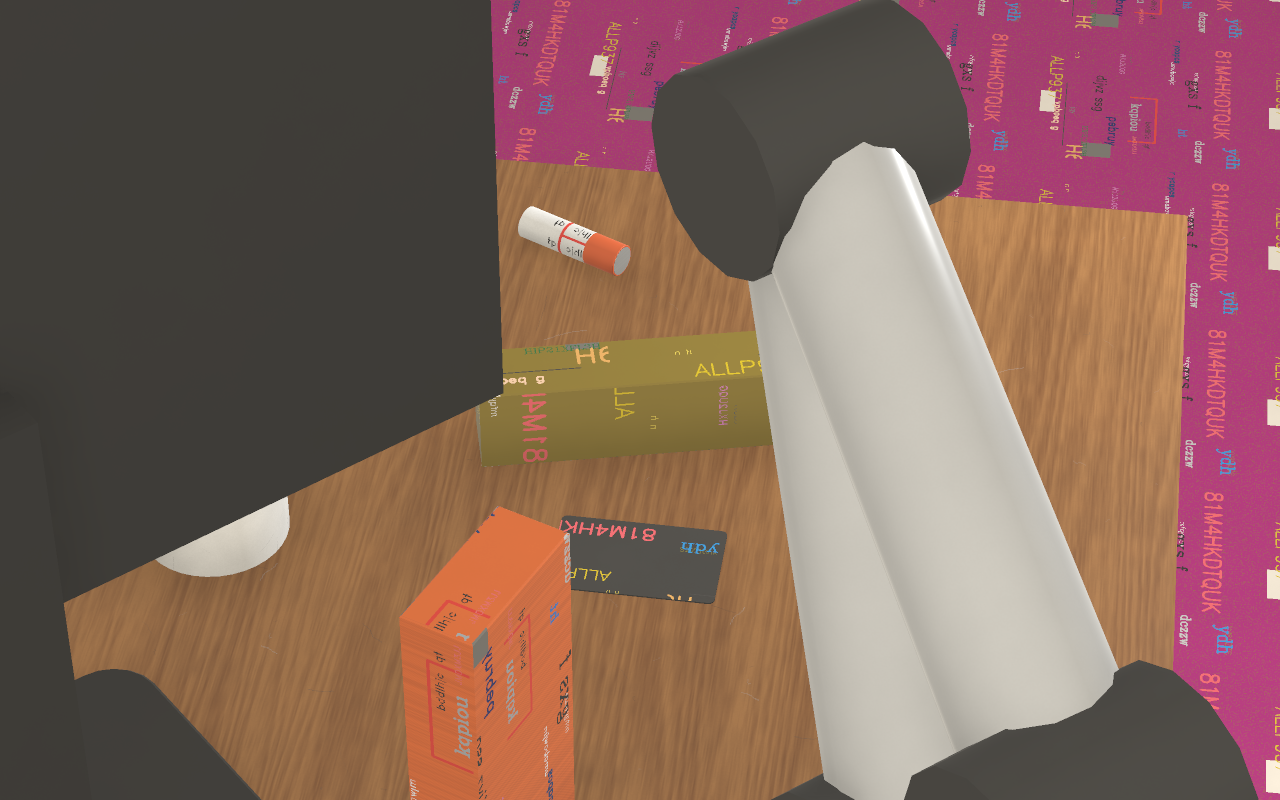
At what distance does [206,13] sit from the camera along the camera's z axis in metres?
1.451

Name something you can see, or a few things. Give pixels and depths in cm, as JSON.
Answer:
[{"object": "battery", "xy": [574, 241], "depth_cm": 200.0}]

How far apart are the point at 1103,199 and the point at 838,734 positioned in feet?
6.600

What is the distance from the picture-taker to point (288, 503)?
6.093 feet

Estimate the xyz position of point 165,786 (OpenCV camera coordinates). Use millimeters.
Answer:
(-224, 182, 1690)

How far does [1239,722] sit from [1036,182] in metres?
0.728

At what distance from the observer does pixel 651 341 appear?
1.881 metres

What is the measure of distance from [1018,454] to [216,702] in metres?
0.603

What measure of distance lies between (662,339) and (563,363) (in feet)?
0.181

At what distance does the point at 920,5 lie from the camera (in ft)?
11.997

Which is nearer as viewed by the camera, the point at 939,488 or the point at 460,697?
the point at 939,488

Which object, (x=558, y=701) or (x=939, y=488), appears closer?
(x=939, y=488)

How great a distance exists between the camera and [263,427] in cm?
160.2

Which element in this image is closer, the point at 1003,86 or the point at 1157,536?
the point at 1157,536

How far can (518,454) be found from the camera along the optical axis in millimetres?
1875

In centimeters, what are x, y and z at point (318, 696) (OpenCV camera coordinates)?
(-15.7, 14.5, 175.0)

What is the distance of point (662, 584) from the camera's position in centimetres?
180.9

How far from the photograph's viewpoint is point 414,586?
180.9cm
